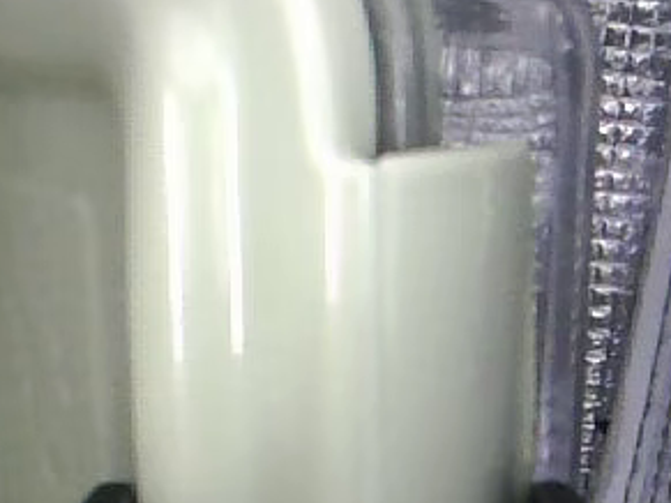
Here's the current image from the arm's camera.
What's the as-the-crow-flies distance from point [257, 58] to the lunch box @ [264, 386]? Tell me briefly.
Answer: The estimated distance from the lunch box @ [264, 386] to point [257, 58] is 0.027 m.
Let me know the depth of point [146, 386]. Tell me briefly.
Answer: Looking through the camera, point [146, 386] is about 0.101 m away.
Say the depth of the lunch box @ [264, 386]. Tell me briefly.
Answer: The camera sees the lunch box @ [264, 386] at a depth of 0.093 m.
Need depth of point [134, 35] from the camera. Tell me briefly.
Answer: In this image, the depth of point [134, 35] is roughly 0.097 m.
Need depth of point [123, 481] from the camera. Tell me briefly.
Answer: The range from the camera to point [123, 481] is 0.114 m.
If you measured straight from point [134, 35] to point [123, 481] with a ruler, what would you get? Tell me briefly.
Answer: As the crow flies, point [134, 35] to point [123, 481] is 0.045 m.
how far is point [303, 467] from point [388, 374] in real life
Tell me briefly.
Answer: The vector from point [388, 374] to point [303, 467] has a length of 0.011 m.
